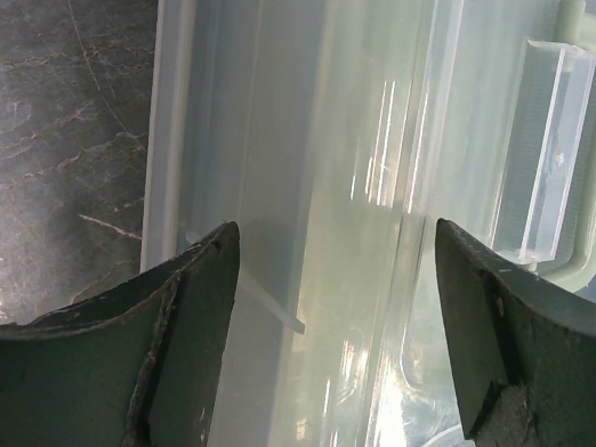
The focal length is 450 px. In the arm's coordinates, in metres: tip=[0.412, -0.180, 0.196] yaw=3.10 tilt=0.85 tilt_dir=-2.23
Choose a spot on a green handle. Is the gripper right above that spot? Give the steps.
Green handle: at (580, 30)
Where the gripper would land: (336, 233)
Offset right in the image: about 0.101 m
Offset up in the image: about 0.069 m
Image right, in the arm's axes = (cos(yaw), sin(yaw)) = (cos(3.10), sin(3.10)) = (-0.999, 0.042)
Image up, in the arm's axes = (-sin(yaw), cos(yaw)) = (-0.042, -0.999)
Move = offset right * image right + offset up * image up = 0.101 * (-0.999, 0.042) + 0.069 * (-0.042, -0.999) = (-0.104, -0.065) m
Goal = tip + move = (0.412, -0.180) + (-0.104, -0.065) = (0.308, -0.245) m
Length of the move = sqrt((-0.104)^2 + (-0.065)^2) = 0.123 m
Lined up (within 0.02 m)? 0.123 >= 0.02, so no
